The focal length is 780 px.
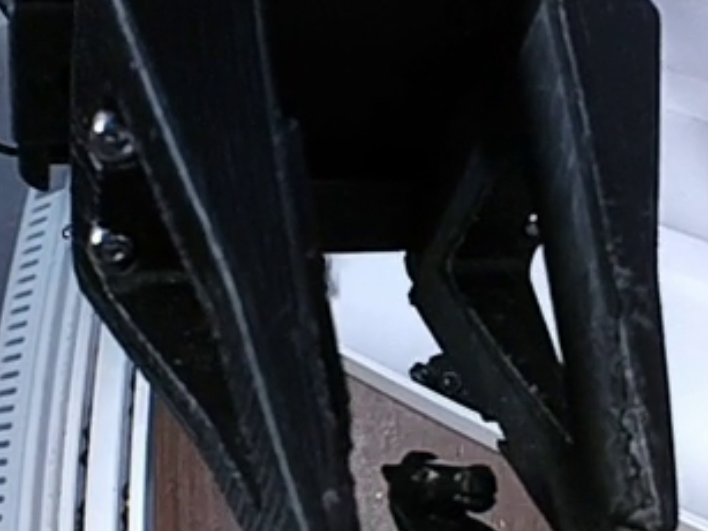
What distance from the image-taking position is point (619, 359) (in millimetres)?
86

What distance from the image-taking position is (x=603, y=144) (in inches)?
3.70

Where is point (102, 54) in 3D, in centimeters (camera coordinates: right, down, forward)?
(-3.0, -2.4, 8.8)

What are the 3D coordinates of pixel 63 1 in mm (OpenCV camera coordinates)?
(-47, -40, 114)

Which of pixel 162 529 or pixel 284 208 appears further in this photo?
pixel 162 529

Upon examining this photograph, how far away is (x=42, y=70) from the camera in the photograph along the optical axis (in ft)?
0.395

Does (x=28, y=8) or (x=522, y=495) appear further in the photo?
(x=522, y=495)

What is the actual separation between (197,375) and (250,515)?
0.021 metres

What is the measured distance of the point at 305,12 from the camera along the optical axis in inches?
4.10

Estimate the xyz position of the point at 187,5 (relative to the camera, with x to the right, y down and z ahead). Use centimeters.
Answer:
(-1.9, -2.8, 8.2)

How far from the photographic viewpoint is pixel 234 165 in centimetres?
7.9

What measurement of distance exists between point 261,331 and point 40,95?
0.240 ft

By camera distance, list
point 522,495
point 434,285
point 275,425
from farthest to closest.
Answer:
point 522,495, point 434,285, point 275,425

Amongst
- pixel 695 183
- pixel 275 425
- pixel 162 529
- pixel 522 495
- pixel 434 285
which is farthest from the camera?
pixel 162 529

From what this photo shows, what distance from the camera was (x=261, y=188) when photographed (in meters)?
0.079

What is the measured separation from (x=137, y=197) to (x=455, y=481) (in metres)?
0.059

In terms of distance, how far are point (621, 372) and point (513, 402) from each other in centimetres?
2.6

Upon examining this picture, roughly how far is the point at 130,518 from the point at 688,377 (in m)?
0.270

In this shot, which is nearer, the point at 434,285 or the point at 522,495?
the point at 434,285

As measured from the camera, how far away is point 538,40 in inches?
4.01

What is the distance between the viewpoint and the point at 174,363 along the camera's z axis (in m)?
0.104

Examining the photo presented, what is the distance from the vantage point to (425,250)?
0.450 ft
